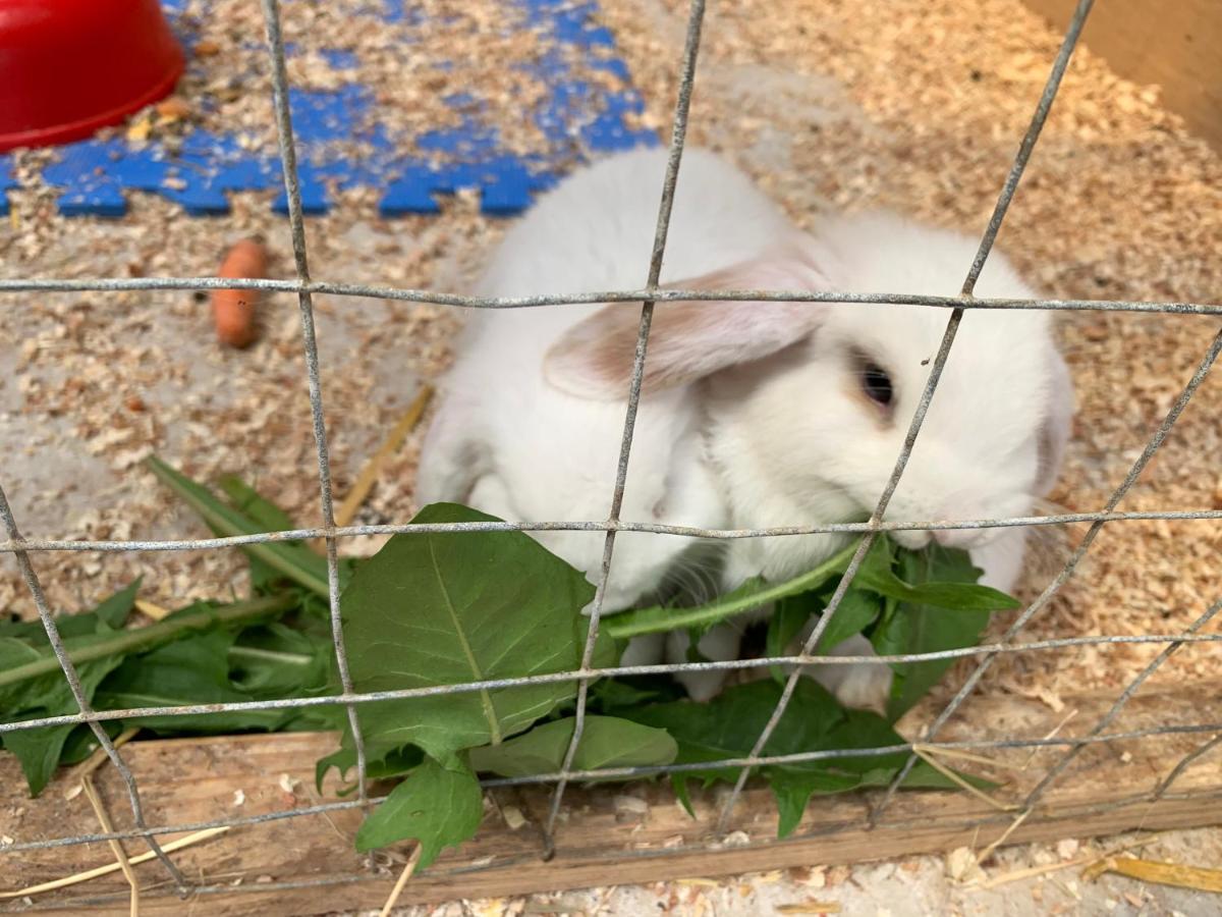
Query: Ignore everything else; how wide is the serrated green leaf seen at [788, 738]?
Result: 4.8 cm.
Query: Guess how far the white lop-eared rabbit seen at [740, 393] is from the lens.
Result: 48.5 cm.
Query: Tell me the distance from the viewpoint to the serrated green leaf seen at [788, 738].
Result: 47.5 cm.
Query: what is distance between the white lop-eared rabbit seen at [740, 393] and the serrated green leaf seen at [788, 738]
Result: 10.7 cm.
